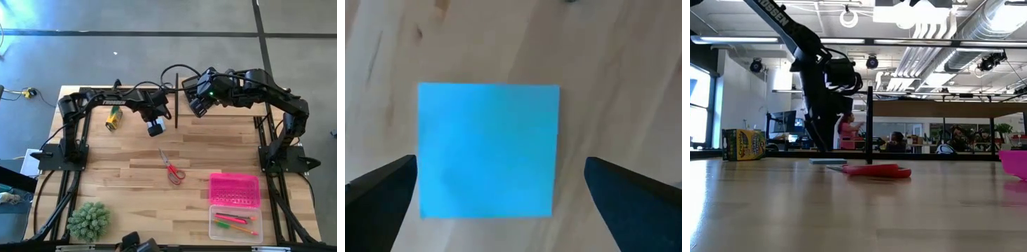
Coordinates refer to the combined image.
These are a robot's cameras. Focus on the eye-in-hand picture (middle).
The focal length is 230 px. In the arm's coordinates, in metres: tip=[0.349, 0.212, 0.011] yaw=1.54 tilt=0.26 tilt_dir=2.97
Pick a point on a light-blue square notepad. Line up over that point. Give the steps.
Light-blue square notepad: pixel (487, 149)
Spot straight below the gripper: (502, 158)
Offset right in the picture ≈ -0.008 m
Offset up in the picture ≈ 0.005 m
Picture right, in the arm's axes = (cos(yaw), sin(yaw)) = (cos(1.54), sin(1.54)) = (0.031, 1.000)
Picture up, in the arm's axes = (-sin(yaw), cos(yaw)) = (-1.000, 0.031)
Move = offset right × picture right + offset up × picture up = -0.008 × (0.031, 1.000) + 0.005 × (-1.000, 0.031) = (-0.005, -0.008) m
New position = tip + move = (0.349, 0.212) + (-0.005, -0.008) = (0.344, 0.204) m
Length of the move = √((-0.005)² + (-0.008)²) = 0.009 m
Lined up to begin with (within 0.02 m)? 0.009 < 0.02, so yes
